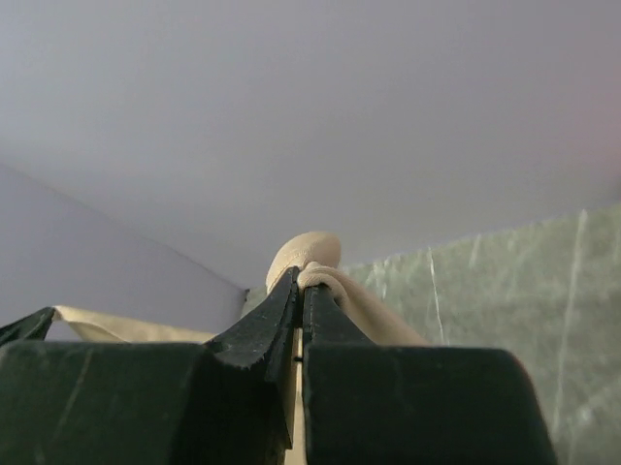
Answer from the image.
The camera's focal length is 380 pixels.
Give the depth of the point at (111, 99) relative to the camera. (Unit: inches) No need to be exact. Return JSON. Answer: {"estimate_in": 21}
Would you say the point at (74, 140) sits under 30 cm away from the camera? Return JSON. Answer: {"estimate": false}
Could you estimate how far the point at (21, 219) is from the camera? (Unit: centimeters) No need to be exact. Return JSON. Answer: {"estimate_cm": 74}
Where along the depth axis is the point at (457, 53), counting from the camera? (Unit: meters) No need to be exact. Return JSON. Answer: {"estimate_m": 0.38}
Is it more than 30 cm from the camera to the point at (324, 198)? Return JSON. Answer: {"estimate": true}
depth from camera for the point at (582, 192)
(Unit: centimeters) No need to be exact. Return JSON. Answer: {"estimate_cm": 51}
